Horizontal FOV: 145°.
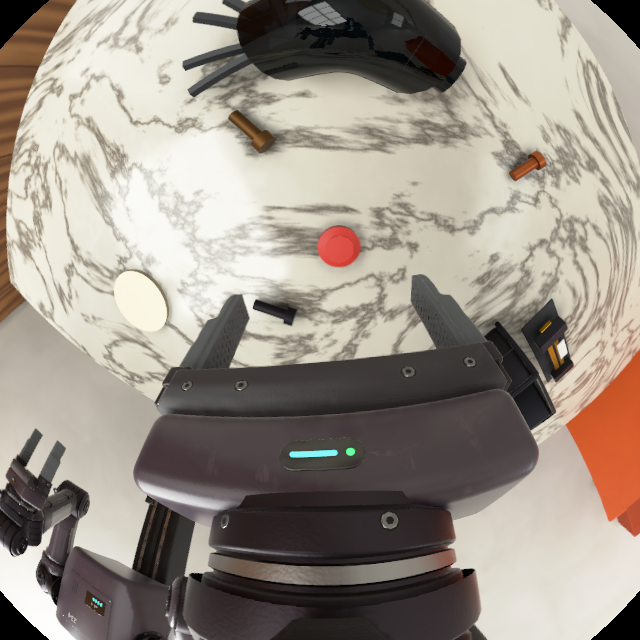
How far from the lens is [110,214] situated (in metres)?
0.205

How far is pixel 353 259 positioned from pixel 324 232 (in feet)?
0.123

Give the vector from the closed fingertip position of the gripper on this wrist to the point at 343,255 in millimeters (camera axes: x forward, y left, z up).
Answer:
(63, -17, 44)

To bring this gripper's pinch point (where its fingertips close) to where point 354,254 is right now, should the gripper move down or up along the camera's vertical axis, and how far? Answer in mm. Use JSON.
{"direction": "up", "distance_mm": 46}

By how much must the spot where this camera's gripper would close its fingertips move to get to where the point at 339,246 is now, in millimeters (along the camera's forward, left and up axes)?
(58, -13, 51)

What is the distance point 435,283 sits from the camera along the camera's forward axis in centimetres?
25.4

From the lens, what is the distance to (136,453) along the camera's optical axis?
0.951m

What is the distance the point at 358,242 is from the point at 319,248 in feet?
0.120

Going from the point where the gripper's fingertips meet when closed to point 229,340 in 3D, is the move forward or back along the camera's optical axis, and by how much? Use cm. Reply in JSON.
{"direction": "back", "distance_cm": 2.8}

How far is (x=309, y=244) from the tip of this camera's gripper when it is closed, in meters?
0.093

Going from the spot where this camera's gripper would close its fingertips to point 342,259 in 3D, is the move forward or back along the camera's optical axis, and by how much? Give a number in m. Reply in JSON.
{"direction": "forward", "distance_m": 0.065}

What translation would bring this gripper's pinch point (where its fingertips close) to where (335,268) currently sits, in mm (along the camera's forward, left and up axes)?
(85, -11, 36)

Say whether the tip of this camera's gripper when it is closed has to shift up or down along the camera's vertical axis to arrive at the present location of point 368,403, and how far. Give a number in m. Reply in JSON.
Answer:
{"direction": "down", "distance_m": 0.037}

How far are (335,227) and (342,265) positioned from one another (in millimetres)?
38

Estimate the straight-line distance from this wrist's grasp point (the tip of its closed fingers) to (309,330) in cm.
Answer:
13.2

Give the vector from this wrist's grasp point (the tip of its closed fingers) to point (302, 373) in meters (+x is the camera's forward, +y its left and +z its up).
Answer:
(-0.088, 0.010, -0.031)

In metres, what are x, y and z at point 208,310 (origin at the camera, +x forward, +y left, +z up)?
(0.278, 0.131, 0.011)

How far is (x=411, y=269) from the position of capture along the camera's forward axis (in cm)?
24.6

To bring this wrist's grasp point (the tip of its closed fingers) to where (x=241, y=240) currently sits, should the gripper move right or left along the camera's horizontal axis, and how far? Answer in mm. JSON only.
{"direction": "left", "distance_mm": 82}

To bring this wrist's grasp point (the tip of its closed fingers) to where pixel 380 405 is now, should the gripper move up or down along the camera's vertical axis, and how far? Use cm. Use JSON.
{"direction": "down", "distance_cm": 3.7}
